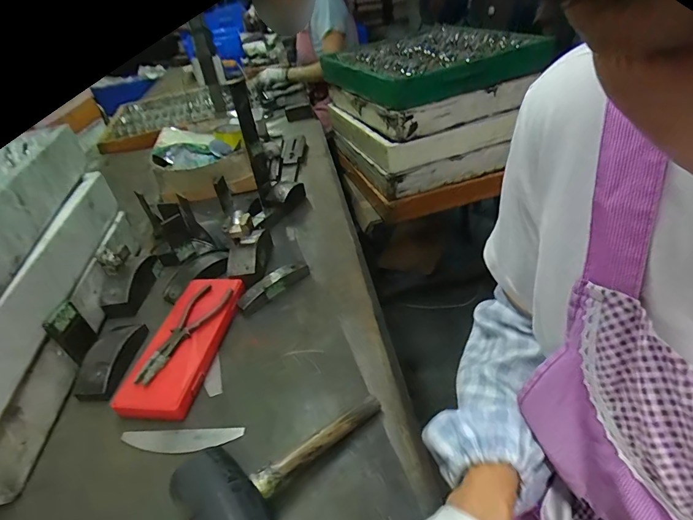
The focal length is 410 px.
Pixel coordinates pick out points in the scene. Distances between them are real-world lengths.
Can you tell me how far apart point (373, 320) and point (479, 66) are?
95.6cm

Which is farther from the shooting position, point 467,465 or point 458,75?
point 458,75

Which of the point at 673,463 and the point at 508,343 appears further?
the point at 508,343

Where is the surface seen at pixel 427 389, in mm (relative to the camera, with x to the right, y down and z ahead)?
(300, 480, 1509)

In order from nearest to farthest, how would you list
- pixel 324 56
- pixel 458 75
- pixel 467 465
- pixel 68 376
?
pixel 467 465 → pixel 68 376 → pixel 458 75 → pixel 324 56

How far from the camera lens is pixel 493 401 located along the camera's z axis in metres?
0.335

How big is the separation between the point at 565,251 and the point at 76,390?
62.5 cm

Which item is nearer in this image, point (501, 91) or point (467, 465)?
point (467, 465)

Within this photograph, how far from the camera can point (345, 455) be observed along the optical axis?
0.461 meters

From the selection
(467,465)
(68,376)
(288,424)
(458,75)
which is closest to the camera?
(467,465)

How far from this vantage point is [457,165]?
1.271 metres

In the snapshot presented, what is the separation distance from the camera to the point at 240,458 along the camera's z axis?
0.476m

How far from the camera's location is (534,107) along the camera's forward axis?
0.249 metres

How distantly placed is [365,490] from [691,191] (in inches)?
15.41

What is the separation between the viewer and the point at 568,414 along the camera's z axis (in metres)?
0.262

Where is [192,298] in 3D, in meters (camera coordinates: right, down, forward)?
(-0.253, 0.063, 0.667)

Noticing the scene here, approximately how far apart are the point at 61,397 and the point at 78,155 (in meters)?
0.420

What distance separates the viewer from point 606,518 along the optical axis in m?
0.268

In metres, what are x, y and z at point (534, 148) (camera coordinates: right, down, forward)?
(0.117, -0.069, 0.252)

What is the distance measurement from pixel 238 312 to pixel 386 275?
116.8cm

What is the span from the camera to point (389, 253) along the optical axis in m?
1.594

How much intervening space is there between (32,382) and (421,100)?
107.3cm

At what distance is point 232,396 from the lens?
0.538 m
